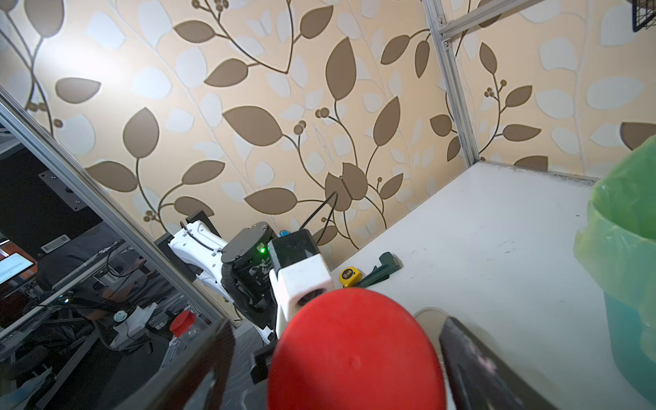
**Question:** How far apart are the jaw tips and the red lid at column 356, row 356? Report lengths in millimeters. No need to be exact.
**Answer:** 15

